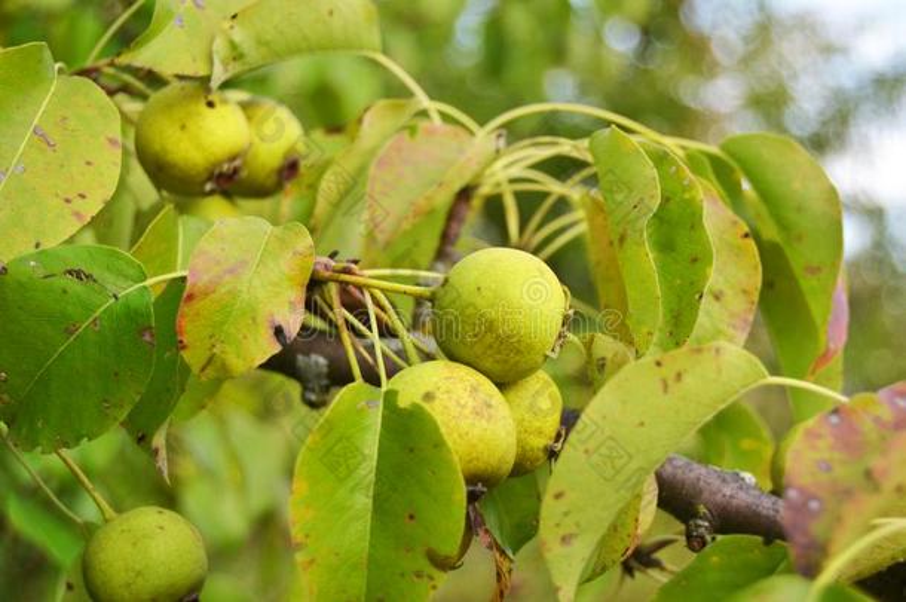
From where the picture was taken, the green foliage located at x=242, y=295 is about 0.42 m away.
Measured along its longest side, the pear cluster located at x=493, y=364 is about 0.06 m.
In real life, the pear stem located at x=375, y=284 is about 0.03 m long.
